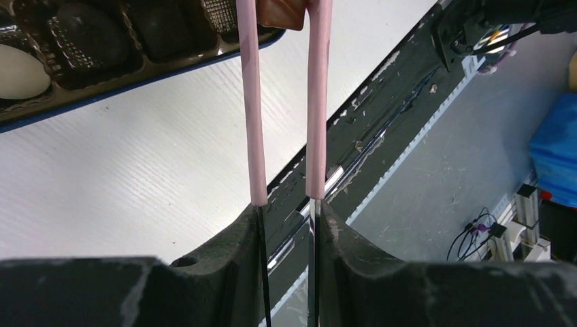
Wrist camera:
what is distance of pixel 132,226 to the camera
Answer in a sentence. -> Pixel 132,226 has a depth from the camera of 23.1 centimetres.
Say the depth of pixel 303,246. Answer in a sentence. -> Pixel 303,246 appears at a camera distance of 33.6 centimetres.
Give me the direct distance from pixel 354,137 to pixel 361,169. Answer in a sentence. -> The distance of pixel 354,137 from pixel 361,169 is about 4.3 centimetres.
